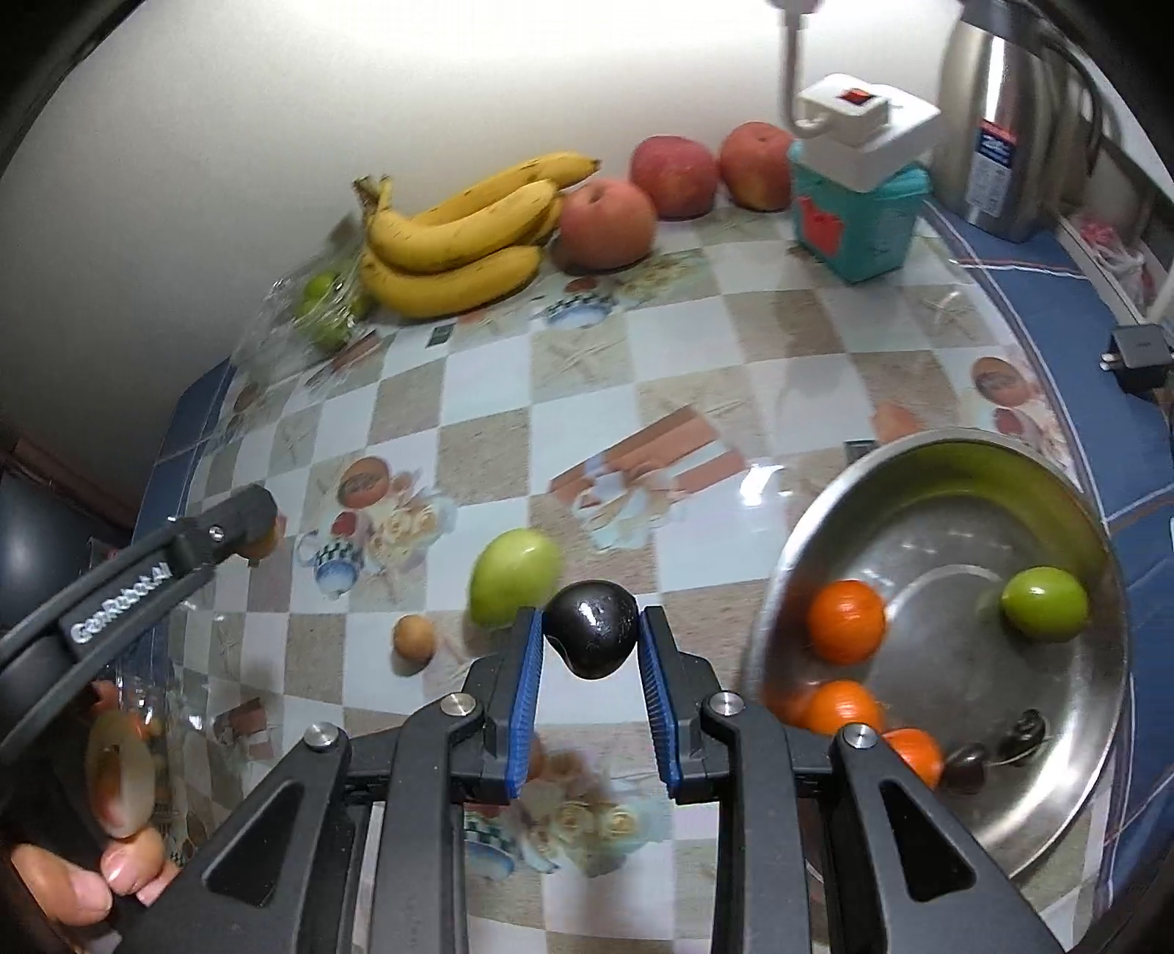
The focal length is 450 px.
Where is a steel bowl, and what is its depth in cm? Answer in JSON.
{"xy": [935, 518], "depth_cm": 18.0}
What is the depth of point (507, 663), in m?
0.094
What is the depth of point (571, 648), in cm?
11.6
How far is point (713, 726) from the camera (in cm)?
7.4
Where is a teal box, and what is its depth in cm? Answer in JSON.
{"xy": [862, 233], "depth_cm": 20.7}
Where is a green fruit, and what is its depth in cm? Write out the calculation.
Pixel: (515, 571)
Opposite edges: (468, 599), (558, 550)
Size in pixels = √((558 − 468)² + (599 − 550)²) = 102 px
True size ≈ 4.9 cm
Depth = focal length × true size ÷ size in pixels = 450 × 4.9 ÷ 102 = 21.6 cm
